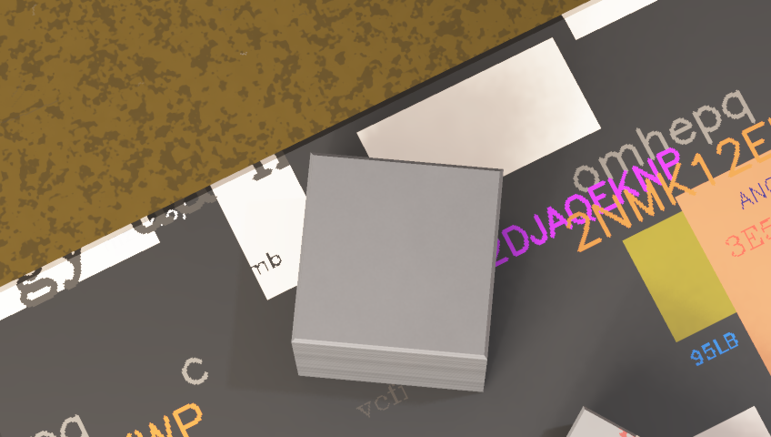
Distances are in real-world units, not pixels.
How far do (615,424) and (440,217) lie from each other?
0.071 metres

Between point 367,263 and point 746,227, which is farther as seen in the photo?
point 746,227

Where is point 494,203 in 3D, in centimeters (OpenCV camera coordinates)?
(2.8, -0.4, 75.3)

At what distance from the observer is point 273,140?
154.4cm

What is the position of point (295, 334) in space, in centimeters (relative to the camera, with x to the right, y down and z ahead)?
(-2.3, 2.9, 74.6)

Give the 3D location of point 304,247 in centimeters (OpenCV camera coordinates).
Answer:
(-2.1, 0.7, 75.1)

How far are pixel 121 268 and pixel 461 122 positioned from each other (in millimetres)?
101

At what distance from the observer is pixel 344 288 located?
74.8 centimetres

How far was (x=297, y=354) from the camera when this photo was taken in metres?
0.762

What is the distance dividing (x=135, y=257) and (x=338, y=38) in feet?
2.503

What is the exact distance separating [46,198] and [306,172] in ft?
2.453

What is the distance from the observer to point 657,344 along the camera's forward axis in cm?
79.5

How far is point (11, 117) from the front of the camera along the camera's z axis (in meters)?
1.548

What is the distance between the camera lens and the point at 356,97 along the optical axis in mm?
1548

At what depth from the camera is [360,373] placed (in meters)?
0.781

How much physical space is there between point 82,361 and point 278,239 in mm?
62

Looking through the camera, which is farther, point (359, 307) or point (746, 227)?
point (746, 227)

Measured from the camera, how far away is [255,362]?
2.607 ft

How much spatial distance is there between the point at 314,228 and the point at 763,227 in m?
0.131

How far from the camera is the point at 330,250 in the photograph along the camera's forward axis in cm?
75.0
